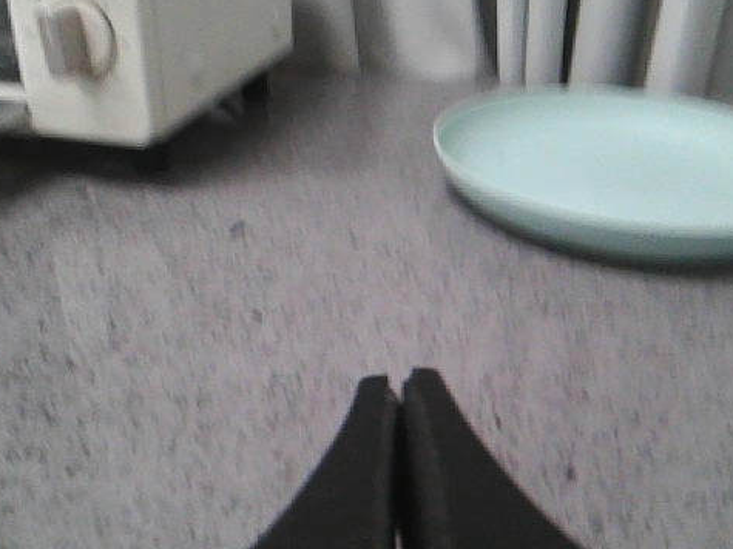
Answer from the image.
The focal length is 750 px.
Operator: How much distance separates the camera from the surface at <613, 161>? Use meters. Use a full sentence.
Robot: The surface at <613, 161> lies at roughly 0.424 meters from the camera.
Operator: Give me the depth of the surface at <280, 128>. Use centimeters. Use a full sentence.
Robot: The surface at <280, 128> has a depth from the camera of 47.2 centimeters.
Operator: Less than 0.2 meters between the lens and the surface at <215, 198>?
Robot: No.
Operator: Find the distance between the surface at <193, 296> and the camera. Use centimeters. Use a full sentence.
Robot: The camera sees the surface at <193, 296> at a depth of 30.2 centimeters.
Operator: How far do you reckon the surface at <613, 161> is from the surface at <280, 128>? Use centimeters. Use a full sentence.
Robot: The distance of the surface at <613, 161> from the surface at <280, 128> is about 20.3 centimeters.
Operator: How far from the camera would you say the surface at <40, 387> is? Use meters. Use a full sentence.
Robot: From the lens, the surface at <40, 387> is about 0.253 meters away.
